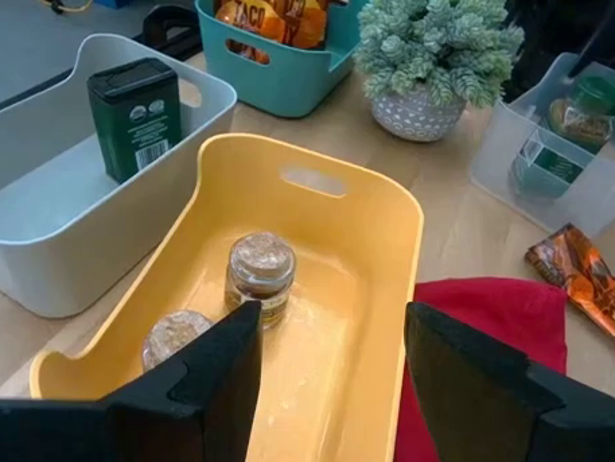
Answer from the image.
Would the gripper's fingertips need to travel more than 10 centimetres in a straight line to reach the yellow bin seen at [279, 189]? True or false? True
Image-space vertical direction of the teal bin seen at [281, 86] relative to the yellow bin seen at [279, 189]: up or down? Up
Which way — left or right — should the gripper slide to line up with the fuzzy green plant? Right
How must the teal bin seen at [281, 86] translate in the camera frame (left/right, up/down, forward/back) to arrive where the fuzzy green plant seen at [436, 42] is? Right: 12.9 centimetres, up: 2.1 centimetres and back: 4.7 centimetres
